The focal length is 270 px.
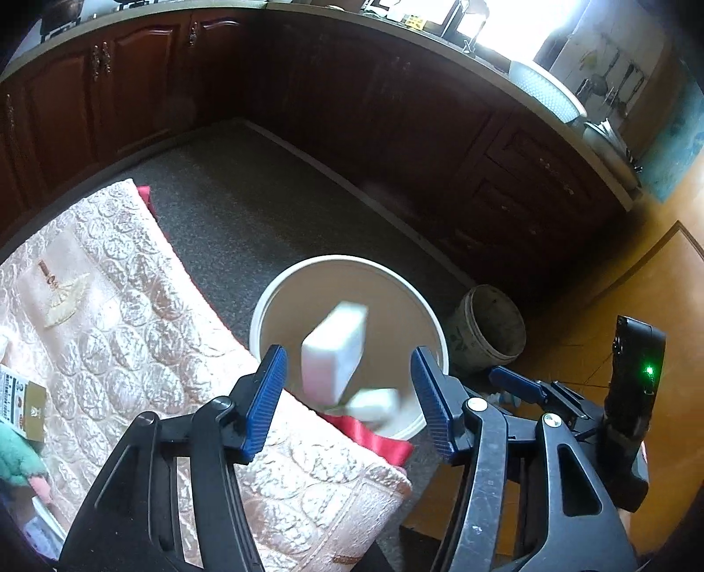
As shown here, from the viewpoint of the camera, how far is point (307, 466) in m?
0.133

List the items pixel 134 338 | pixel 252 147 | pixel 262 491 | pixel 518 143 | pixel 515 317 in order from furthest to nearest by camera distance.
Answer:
pixel 252 147 → pixel 515 317 → pixel 518 143 → pixel 134 338 → pixel 262 491

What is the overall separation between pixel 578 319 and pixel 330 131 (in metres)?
1.230

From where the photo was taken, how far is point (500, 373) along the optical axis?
21.9 centimetres

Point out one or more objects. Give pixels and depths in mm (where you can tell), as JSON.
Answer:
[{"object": "pink embossed tablecloth", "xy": [110, 317]}, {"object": "red cloth", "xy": [378, 440], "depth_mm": 177}, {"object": "white bucket", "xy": [281, 295], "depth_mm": 358}, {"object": "smaller foam block", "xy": [374, 404], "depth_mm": 390}, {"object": "long white foam block", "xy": [334, 352]}]

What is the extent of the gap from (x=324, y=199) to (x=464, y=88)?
2.504ft

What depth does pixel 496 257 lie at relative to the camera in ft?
3.227

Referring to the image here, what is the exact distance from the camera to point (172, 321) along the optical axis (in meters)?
0.180

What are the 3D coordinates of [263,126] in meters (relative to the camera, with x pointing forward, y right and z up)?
(1.271, -0.475, 0.906)

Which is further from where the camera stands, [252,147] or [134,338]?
[252,147]

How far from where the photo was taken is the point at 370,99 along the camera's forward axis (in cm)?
89.2

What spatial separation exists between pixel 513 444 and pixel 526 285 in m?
1.135

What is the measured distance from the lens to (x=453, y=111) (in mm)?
749

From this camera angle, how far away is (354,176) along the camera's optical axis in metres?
1.177

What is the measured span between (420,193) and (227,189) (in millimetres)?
817

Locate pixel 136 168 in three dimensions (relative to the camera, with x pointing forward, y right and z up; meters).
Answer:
(0.930, -1.044, 0.589)

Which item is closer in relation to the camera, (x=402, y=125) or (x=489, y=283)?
(x=402, y=125)

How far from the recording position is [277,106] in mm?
1143
